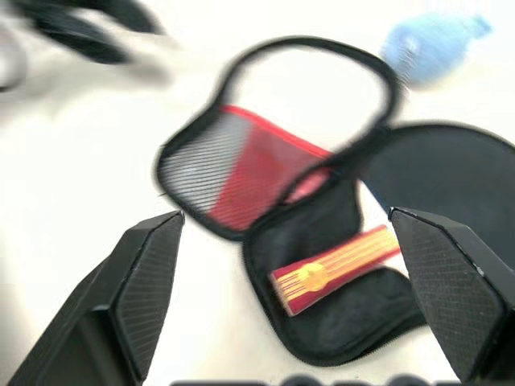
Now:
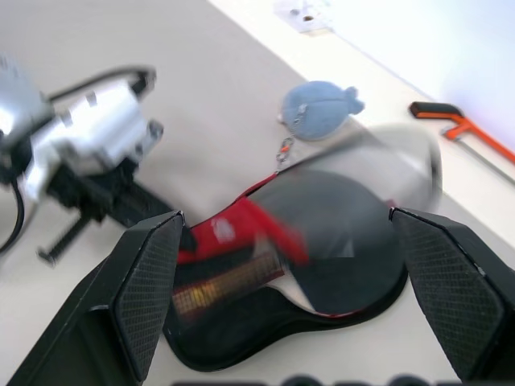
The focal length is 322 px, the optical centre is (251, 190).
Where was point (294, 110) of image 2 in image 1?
[404, 49]
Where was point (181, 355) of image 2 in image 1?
[292, 347]
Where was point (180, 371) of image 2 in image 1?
[291, 366]
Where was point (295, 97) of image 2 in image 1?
[404, 33]
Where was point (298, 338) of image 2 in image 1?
[428, 332]
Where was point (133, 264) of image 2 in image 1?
on the gripper
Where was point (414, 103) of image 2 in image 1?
out of view
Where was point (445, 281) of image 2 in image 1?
on the gripper
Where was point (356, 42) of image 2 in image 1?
out of view
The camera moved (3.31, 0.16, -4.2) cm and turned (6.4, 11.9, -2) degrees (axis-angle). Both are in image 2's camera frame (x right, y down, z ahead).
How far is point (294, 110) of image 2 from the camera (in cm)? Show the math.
Match in image 1: (404, 49)
Lens distortion: small
With the camera's turn undone = (404, 49) rotated by (-6.4, -11.9, 2) degrees = (328, 102)
Parallax in x = 328 − 294 = 34 px
Pixels from centre = 328 − 251 = 77 px
Depth = (focal length × move right − pixels from centre × move ahead) / parallax = (322 × 3.31 − 77 × (-4.2)) / 34 = (1065.82 − (-323.4)) / 34 = 1389.22 / 34 = 40.9 cm
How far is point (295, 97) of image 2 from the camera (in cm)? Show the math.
Match in image 1: (404, 33)
Lens distortion: small
With the camera's turn undone = (404, 33) rotated by (-6.4, -11.9, 2) degrees = (328, 88)
Parallax in x = 328 − 295 = 33 px
Pixels from centre = 328 − 251 = 77 px
Depth = (focal length × move right − pixels from centre × move ahead) / parallax = (322 × 3.31 − 77 × (-4.2)) / 33 = (1065.82 − (-323.4)) / 33 = 1389.22 / 33 = 42.1 cm
